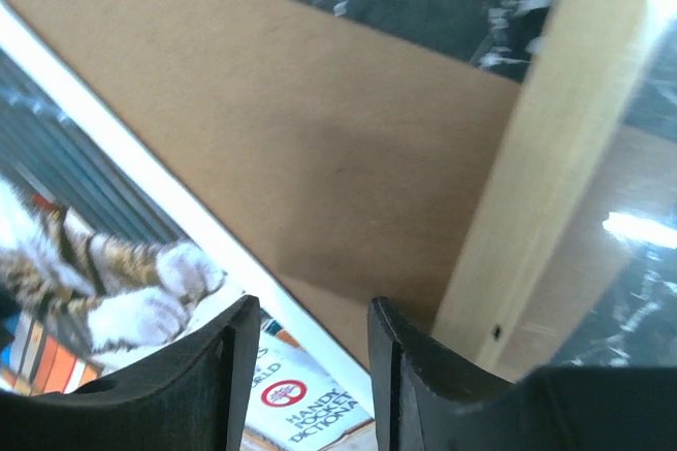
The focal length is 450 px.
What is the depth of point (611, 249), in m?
0.113
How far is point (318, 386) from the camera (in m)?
0.184
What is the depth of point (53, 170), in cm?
19.0
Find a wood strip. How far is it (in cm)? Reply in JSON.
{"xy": [602, 33], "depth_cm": 9.4}
